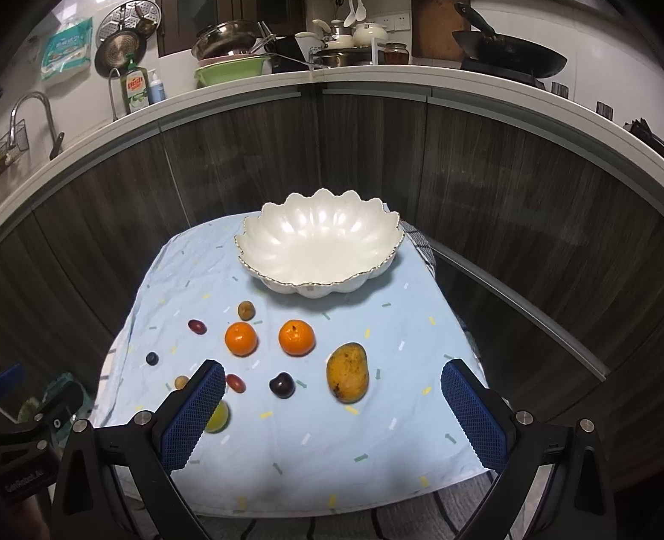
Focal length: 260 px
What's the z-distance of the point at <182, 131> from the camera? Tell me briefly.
The depth is 498 mm.
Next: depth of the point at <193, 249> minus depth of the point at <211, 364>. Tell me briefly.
About 433 mm further away.
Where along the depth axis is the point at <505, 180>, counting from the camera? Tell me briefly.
Looks like 371 mm.
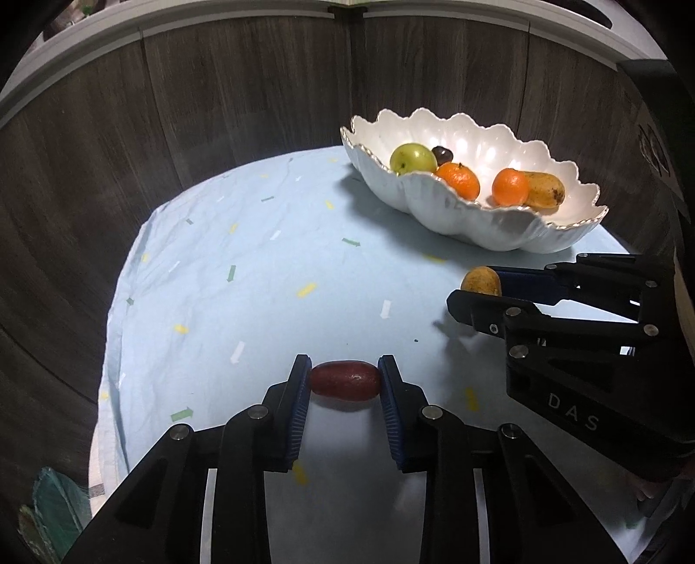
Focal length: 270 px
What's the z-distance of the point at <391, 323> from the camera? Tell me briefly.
The depth is 162 mm.
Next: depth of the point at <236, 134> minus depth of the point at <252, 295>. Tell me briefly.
About 191 mm further away.
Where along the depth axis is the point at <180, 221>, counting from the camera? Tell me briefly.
Looks like 247 mm.
